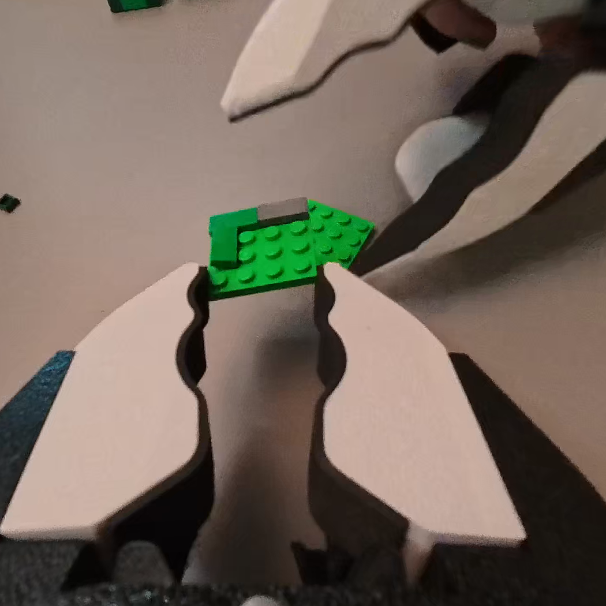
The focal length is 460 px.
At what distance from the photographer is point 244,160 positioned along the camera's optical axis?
218 mm

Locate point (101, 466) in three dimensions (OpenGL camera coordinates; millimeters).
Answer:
(-31, -25, -68)

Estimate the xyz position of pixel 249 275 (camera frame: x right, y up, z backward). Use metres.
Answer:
(-0.016, 0.008, -0.130)

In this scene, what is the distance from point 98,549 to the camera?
60mm

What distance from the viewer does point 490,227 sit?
157 millimetres

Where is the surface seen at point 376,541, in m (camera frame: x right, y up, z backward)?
(0.010, -0.035, -0.070)

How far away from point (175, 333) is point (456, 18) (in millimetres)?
157

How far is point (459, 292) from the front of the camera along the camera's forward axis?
0.590 feet

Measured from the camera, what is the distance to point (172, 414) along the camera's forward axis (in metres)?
0.078

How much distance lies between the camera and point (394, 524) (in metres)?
0.066

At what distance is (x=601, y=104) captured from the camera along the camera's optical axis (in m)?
0.142

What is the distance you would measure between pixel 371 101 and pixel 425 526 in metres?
0.213

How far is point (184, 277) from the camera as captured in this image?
11.6cm

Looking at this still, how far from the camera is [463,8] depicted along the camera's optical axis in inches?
6.74
